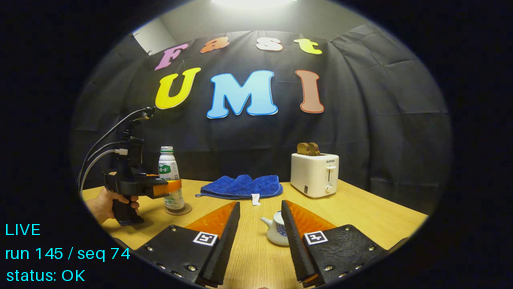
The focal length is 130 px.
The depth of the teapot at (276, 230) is 18.2 cm.
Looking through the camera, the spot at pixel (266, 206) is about 36.4 cm away.
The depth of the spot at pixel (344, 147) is 58.9 cm.
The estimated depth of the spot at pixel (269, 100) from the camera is 62.2 cm.
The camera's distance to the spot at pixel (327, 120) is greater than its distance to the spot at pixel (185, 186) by 10.4 cm.
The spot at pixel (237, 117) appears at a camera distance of 62.4 cm.
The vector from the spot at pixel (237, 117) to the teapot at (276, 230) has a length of 57.6 cm.
